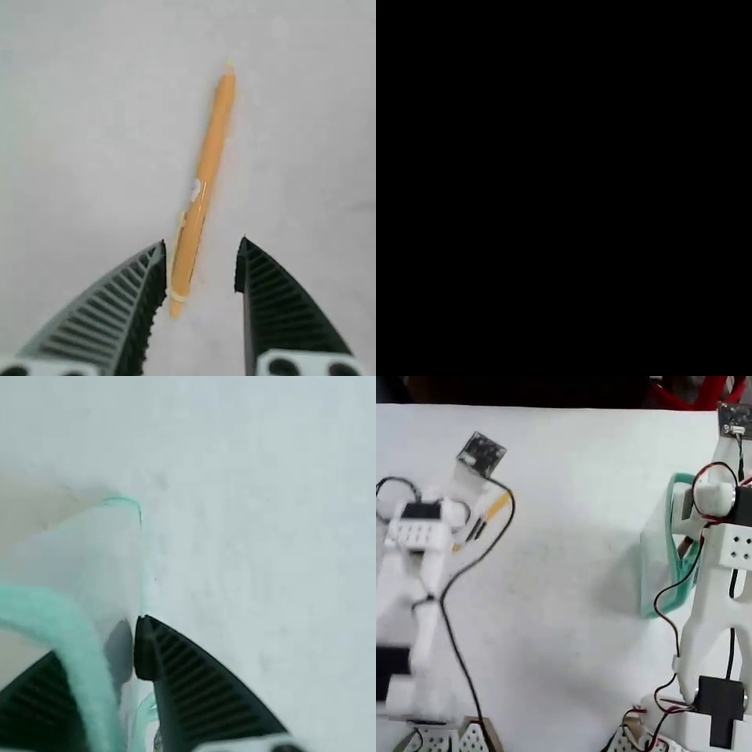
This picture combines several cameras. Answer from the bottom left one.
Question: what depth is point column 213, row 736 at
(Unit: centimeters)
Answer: 8.8 centimeters

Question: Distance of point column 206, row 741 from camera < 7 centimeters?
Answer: no

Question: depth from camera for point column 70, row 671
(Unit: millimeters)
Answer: 102 millimeters

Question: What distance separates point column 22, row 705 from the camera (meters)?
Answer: 0.090 meters

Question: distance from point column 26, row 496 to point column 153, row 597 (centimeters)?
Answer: 10.9 centimeters

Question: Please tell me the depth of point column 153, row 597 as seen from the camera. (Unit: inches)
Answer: 11.1 inches

